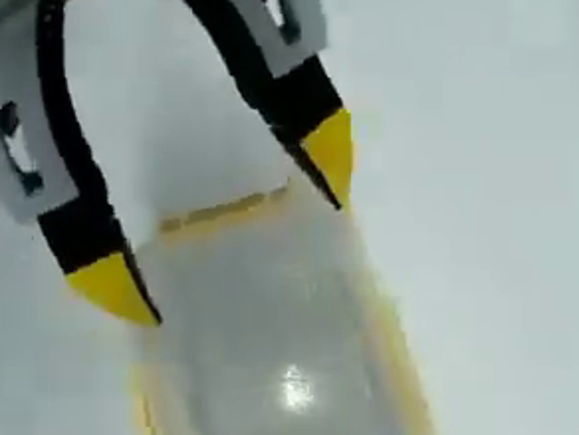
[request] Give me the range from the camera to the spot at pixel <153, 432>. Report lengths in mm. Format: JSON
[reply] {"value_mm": 211}
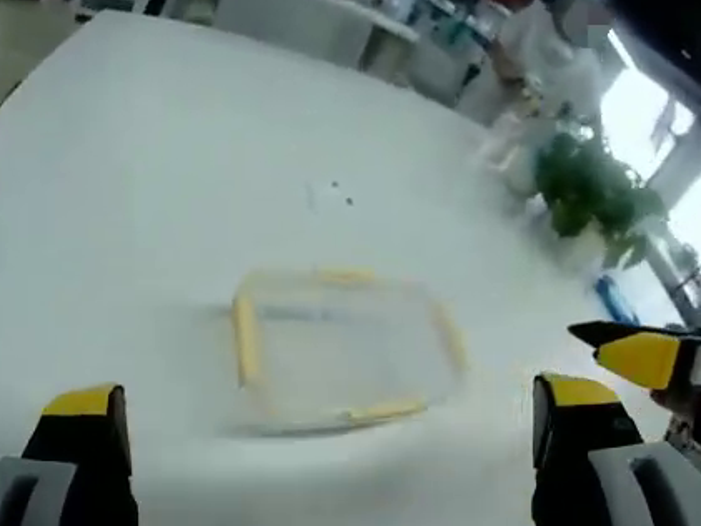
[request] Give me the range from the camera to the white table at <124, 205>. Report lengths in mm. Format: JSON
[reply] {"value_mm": 293}
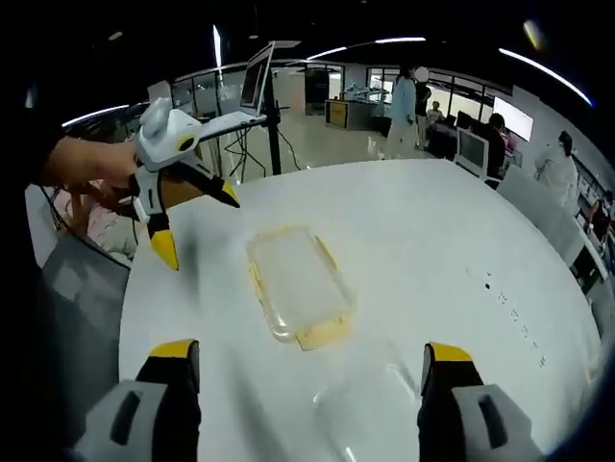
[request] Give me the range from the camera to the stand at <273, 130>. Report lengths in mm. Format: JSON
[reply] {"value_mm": 677}
